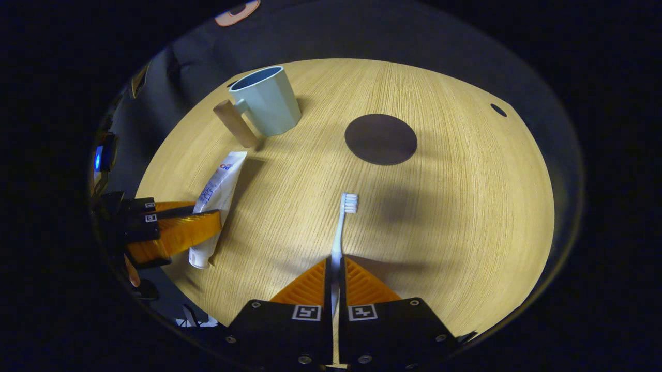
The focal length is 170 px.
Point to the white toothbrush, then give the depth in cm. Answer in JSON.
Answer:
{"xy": [337, 249], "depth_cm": 13.3}

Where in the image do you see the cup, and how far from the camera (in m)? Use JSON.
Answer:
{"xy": [267, 101], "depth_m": 0.142}

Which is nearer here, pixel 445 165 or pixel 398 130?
pixel 445 165

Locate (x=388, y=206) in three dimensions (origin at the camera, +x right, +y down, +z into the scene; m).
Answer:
(0.051, 0.017, 0.144)

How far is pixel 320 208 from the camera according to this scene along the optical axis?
0.496 feet

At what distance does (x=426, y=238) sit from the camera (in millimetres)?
127

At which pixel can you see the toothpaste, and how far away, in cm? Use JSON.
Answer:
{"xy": [217, 188], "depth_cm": 13.4}

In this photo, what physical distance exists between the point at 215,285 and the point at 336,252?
0.15m

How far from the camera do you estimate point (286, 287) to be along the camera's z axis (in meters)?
0.09

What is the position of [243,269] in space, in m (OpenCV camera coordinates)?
(-0.091, 0.091, 0.133)

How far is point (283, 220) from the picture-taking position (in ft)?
0.49

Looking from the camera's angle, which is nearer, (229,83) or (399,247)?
(399,247)

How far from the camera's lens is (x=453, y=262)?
0.11 meters

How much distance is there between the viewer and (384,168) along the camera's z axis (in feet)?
0.53

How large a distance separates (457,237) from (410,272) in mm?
61

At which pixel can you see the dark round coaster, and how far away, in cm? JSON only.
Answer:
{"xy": [380, 139], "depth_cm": 17.5}

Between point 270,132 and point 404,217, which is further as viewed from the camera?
point 270,132

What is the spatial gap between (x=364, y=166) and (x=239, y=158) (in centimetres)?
13.0

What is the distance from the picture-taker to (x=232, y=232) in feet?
0.49

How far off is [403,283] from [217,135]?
0.35 meters

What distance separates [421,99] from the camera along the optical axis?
0.680 feet
